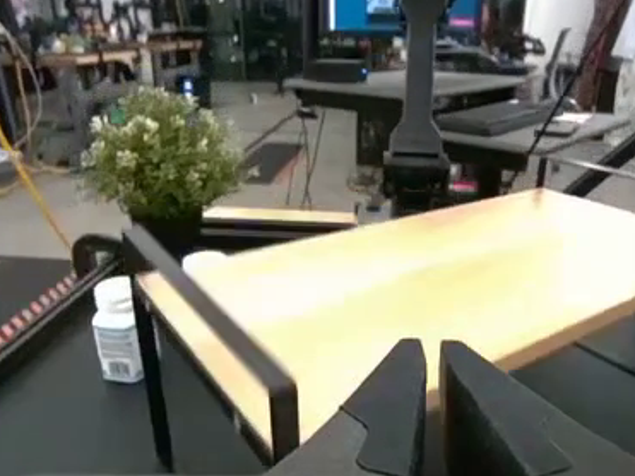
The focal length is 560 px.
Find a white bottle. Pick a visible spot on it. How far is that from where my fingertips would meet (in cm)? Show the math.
Where the fingertips would meet: pixel (427, 369), depth: about 11.0 cm
White bottle: pixel (118, 326), depth: about 46.9 cm
Forward = object depth - fingertip depth = 46.9 - 11.0 = 35.9 cm
Right of the fingertips: about -22.9 cm
Down from the fingertips: about 2.7 cm
Straight-line distance = sqrt(forward^2 + right^2 + down^2) = sqrt(35.9^2 + (-22.9)^2 + 2.7^2) = 42.7 cm
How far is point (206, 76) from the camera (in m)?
4.833
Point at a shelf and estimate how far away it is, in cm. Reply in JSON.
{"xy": [509, 276], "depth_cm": 37.0}
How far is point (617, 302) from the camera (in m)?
0.340
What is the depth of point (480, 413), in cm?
7.6
